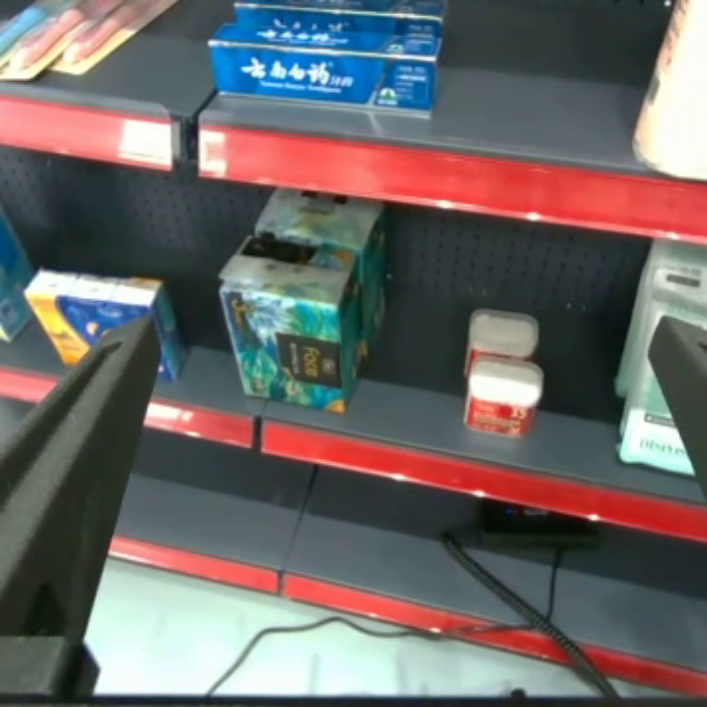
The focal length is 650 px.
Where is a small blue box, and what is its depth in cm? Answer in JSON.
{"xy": [336, 67], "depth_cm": 49.7}
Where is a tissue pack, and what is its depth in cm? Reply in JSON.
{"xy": [289, 287], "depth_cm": 66.3}
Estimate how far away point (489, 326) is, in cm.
79.8
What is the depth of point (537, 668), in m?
1.027
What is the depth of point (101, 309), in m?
0.725
